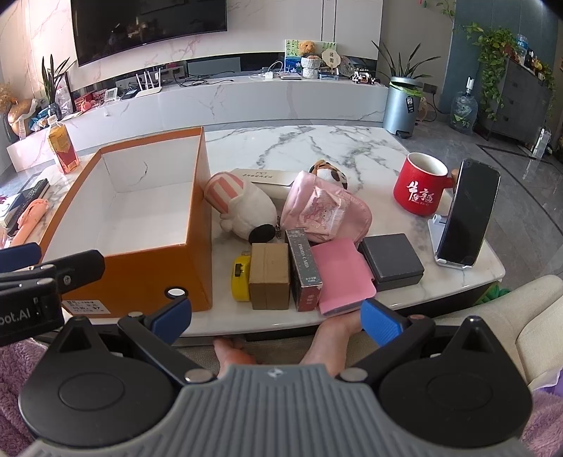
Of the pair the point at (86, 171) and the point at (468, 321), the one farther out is the point at (86, 171).
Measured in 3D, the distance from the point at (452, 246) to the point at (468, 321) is 33.0 centimetres.
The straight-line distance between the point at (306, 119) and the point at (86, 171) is 174.5 centimetres.
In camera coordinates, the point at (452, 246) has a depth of 33.5 centimetres.
